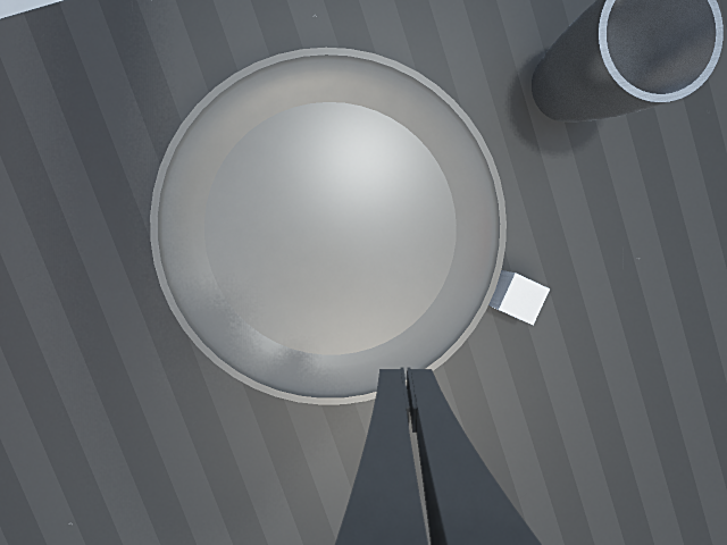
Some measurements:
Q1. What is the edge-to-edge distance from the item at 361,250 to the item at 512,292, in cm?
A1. 0.6 centimeters

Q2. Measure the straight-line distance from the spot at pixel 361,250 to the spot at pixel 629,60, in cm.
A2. 21.5 centimeters

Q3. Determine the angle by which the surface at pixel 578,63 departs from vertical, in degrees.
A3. 2 deg

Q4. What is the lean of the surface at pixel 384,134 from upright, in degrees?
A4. 90 deg

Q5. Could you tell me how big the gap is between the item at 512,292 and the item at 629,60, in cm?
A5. 10.8 centimeters

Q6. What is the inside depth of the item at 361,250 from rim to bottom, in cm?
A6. 1.5 centimeters

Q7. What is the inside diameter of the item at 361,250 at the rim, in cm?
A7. 22.5 centimeters

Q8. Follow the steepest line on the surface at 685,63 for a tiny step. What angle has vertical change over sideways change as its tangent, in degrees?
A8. 88 deg

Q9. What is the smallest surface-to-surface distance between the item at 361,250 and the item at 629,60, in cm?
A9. 4.9 centimeters

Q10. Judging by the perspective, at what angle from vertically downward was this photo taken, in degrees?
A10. 8 deg

